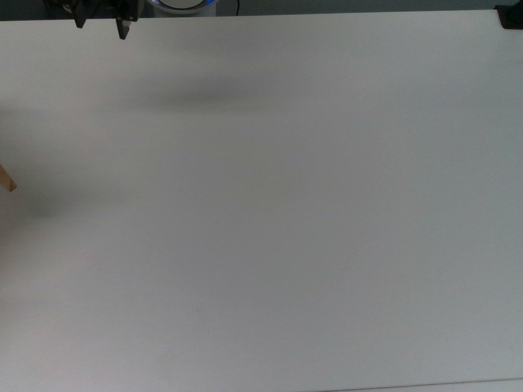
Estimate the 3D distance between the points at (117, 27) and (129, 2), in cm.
5.8
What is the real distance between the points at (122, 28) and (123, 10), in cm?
3.1
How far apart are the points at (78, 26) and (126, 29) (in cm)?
7.3
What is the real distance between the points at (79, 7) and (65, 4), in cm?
2.8
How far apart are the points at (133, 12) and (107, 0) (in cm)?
3.5
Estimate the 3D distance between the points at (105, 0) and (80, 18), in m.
0.089
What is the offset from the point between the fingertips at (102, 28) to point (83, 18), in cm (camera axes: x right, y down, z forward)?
-2.7, -1.3, 0.0
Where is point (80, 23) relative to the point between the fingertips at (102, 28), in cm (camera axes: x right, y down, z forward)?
-3.0, -0.6, -0.3
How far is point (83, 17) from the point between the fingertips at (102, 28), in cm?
3.0
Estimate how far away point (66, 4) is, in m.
0.639
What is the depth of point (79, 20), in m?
0.675
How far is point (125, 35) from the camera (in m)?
0.671
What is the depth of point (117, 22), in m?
0.644
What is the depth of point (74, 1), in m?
0.648
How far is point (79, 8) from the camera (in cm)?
66.5
